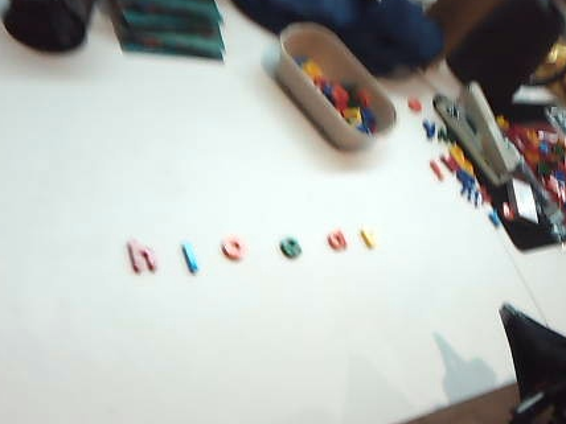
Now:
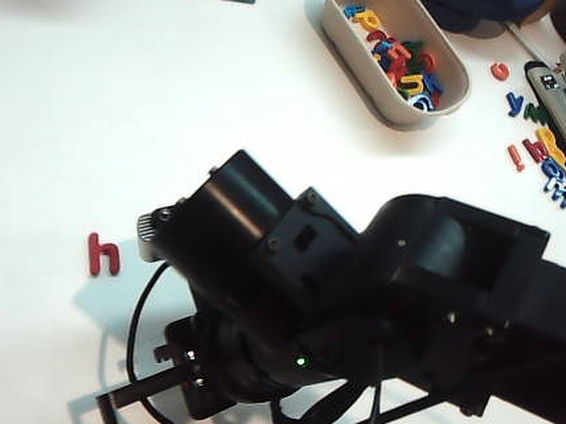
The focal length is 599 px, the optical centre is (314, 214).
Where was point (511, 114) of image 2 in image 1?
[428, 136]
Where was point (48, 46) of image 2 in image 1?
[73, 101]
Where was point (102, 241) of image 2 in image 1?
[139, 245]
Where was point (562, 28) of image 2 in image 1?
[457, 70]
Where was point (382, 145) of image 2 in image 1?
[334, 165]
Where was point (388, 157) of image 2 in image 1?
[341, 174]
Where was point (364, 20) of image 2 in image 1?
[308, 69]
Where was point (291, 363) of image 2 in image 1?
moved
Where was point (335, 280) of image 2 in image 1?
moved
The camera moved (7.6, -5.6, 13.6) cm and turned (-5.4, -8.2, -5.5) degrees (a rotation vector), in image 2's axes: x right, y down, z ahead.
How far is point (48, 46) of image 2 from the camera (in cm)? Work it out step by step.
In image 1: (73, 101)
Lens distortion: small
Without the rotation = (73, 101) rotated by (5.4, 8.2, 5.5) degrees = (177, 29)
Parallax in x = 177 - 48 = 129 px
Pixels from centre = 177 - 314 = -137 px
Depth = (focal length * move right - pixels from centre * move ahead) / parallax = (599 * 7.6 - (-137) * 13.6) / 129 = (4552.4 - (-1863.2)) / 129 = 6415.6 / 129 = 49.7 cm
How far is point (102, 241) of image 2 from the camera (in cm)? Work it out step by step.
In image 1: (139, 245)
Lens distortion: small
Without the rotation = (139, 245) rotated by (5.4, 8.2, 5.5) degrees = (229, 176)
Parallax in x = 229 - 102 = 127 px
Pixels from centre = 229 - 314 = -85 px
Depth = (focal length * move right - pixels from centre * move ahead) / parallax = (599 * 7.6 - (-85) * 13.6) / 127 = (4552.4 - (-1156)) / 127 = 5708.4 / 127 = 44.9 cm
